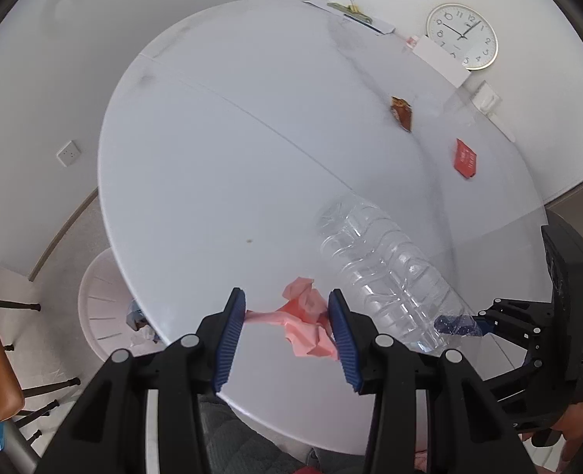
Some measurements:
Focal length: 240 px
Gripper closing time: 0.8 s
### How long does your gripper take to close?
0.8 seconds

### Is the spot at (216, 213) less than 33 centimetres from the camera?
yep

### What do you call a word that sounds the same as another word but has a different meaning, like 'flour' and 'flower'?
Such a word is called a homophone.

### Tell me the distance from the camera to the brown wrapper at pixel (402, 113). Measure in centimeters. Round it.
33 centimetres

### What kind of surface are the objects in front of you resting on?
They are resting on a smooth white table with a rounded edge.

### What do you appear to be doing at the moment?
I seem to be picking up or moving a crumpled pink item with my gripper.

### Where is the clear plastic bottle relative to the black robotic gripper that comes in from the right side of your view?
The clear plastic bottle is next to that gripper, at the gripper's fingertips.

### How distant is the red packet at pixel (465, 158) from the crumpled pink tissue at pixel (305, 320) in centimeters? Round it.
43 centimetres

